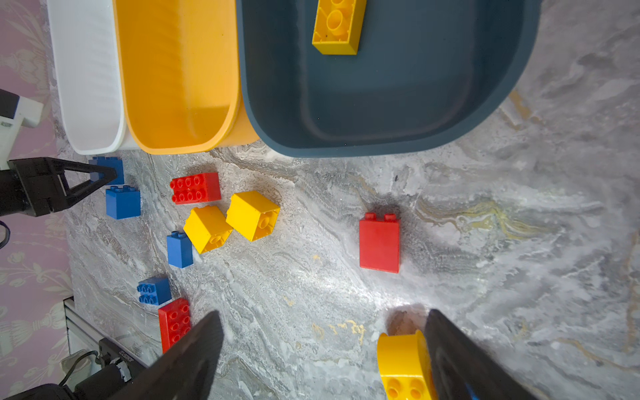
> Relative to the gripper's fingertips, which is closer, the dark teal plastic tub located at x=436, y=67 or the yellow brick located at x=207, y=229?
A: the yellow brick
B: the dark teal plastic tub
B: the dark teal plastic tub
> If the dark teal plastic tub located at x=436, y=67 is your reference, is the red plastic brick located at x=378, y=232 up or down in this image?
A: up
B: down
B: down
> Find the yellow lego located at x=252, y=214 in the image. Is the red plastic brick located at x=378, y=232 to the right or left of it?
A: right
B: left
A: right
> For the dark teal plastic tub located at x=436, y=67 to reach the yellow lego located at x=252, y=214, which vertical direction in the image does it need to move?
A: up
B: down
B: down
